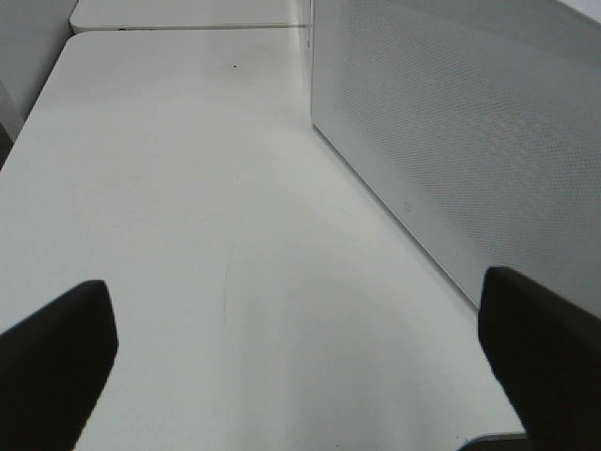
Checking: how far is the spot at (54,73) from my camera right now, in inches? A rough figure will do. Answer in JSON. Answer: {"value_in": 25}
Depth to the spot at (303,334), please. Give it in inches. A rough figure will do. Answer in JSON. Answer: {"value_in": 15}
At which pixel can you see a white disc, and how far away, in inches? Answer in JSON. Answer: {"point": null, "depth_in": null}
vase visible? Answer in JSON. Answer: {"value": false}
